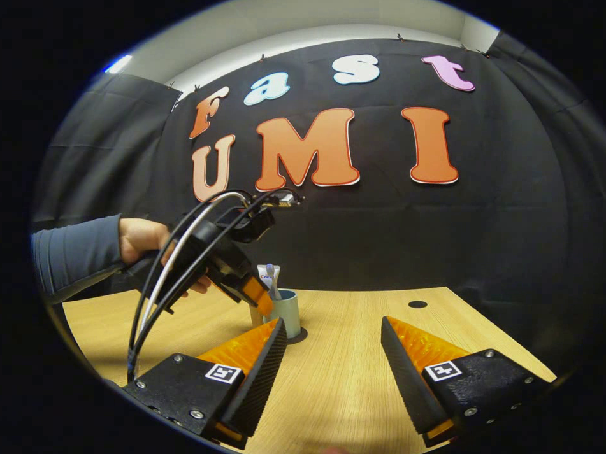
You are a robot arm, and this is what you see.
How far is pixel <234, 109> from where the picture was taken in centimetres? The distance from the camera to pixel <234, 109> is 72.8 centimeters.
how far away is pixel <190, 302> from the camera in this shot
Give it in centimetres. The scene depth at pixel <190, 302> is 57.0 centimeters.
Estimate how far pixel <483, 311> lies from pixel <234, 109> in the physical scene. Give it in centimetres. The Euclidean distance from pixel <234, 109> to pixel <483, 311> measures 135.3 centimeters.
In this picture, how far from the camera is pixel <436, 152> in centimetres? The distance from the camera to pixel <436, 152> comes out to 45.5 centimeters.
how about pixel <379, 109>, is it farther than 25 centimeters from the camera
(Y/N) Y
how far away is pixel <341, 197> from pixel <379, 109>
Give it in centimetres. The Euclidean distance from pixel <379, 109> to pixel <341, 197> measures 35.0 centimeters.
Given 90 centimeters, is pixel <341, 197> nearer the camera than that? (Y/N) Y
